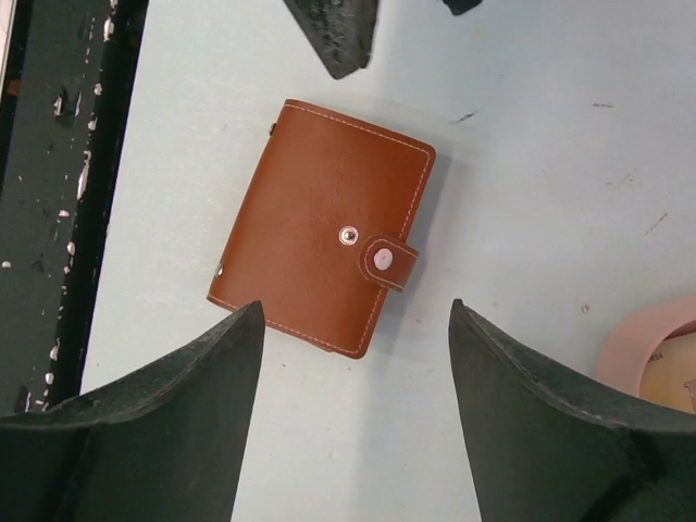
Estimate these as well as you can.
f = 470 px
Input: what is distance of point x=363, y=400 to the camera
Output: Its depth is about 240 millimetres.
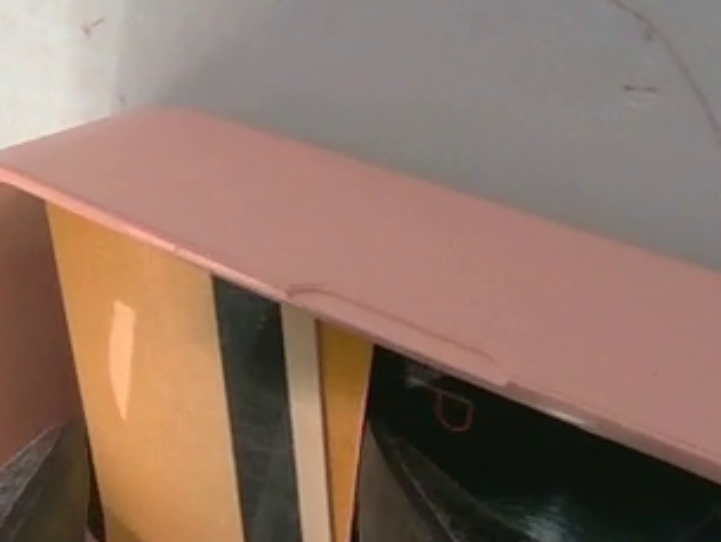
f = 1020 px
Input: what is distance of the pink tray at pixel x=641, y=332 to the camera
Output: Its depth is about 113 millimetres.
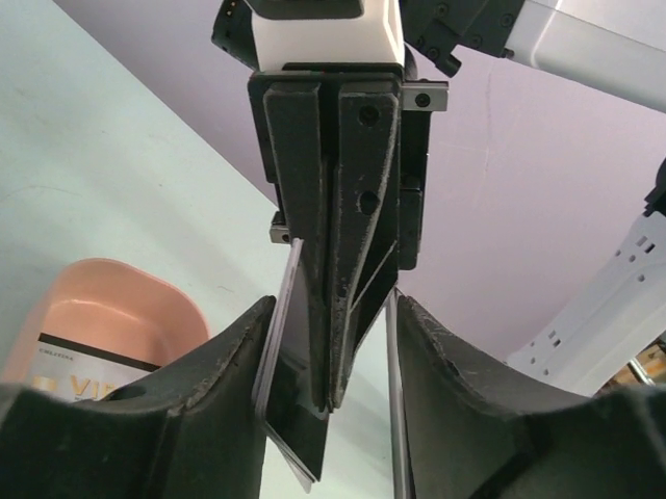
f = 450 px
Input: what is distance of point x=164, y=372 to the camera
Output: Its depth is about 86 millimetres.
